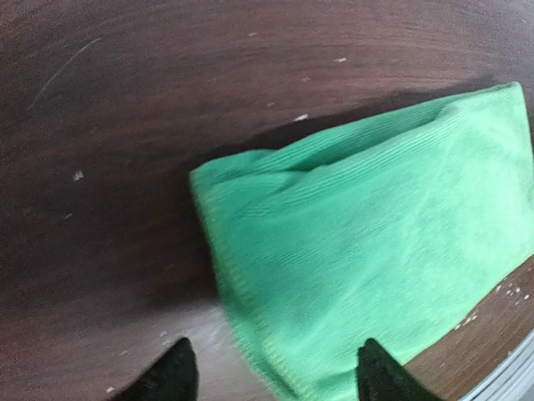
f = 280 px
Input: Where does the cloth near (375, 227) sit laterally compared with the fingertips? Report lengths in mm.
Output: right: 52 mm
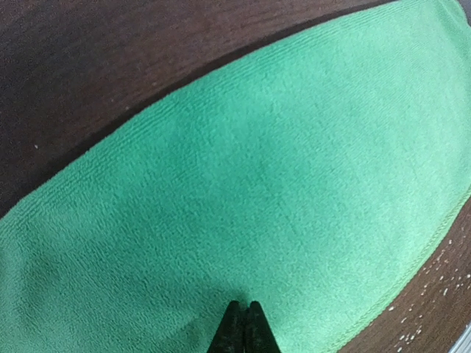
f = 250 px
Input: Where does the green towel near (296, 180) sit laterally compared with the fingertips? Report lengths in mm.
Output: right: 21 mm
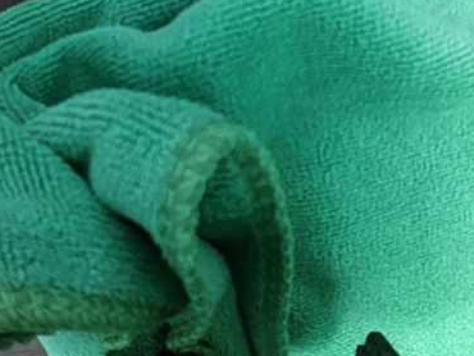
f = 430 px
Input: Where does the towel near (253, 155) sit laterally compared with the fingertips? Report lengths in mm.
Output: left: 5 mm
